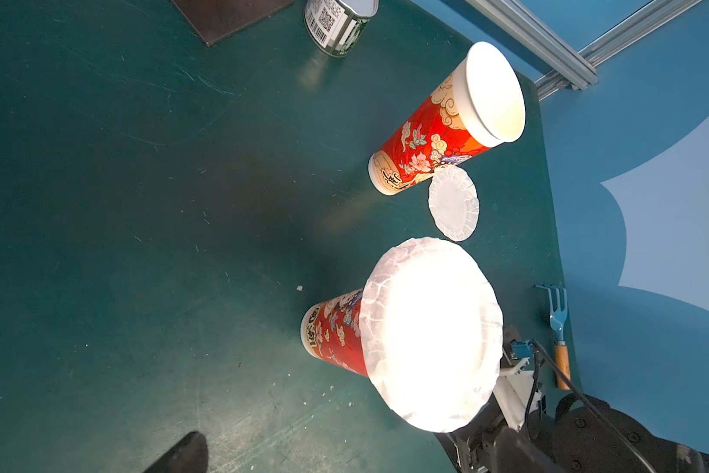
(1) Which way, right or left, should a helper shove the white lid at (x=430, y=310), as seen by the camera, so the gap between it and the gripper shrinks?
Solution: left
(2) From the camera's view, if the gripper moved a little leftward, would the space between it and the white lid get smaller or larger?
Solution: larger
